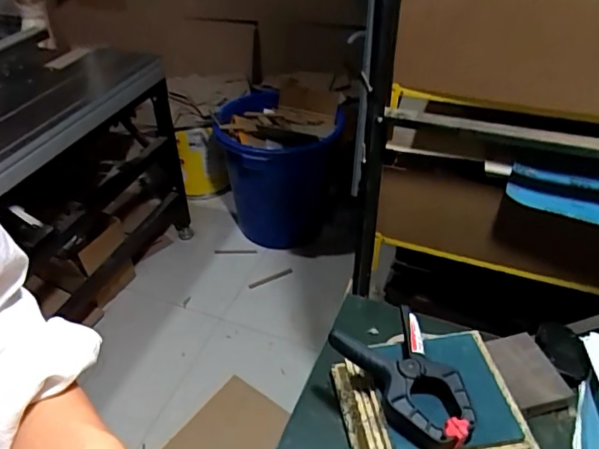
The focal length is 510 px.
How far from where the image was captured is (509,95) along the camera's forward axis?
79.0 cm

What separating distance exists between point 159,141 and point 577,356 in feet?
5.393

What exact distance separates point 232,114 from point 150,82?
39.0 centimetres

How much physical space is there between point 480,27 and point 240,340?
1.251 m

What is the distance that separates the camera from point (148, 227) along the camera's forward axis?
5.855 ft

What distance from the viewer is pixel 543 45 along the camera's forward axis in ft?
2.270

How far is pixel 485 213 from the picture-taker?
0.850 m

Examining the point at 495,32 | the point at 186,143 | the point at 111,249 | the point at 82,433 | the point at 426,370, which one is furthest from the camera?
the point at 186,143

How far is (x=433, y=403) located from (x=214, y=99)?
159.9cm

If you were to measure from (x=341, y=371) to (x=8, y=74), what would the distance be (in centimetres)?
135.1

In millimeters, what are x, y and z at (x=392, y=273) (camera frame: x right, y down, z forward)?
(243, 130, 1371)

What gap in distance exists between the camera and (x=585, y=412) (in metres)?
0.629

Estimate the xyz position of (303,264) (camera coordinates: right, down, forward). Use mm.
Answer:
(11, 149, 1906)

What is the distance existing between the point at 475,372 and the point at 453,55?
45.7cm

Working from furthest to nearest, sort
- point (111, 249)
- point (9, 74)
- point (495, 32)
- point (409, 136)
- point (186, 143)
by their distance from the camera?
1. point (186, 143)
2. point (111, 249)
3. point (9, 74)
4. point (409, 136)
5. point (495, 32)

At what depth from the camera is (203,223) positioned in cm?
208.9

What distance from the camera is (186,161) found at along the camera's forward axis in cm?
203.8

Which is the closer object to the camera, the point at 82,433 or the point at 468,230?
the point at 82,433

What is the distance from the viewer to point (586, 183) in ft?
2.698

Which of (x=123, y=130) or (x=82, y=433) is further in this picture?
(x=123, y=130)

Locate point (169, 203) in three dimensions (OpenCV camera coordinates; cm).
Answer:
(-47.2, -7.6, 182.0)

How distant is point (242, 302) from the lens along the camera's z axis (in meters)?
1.755

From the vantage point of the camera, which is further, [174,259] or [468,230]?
[174,259]
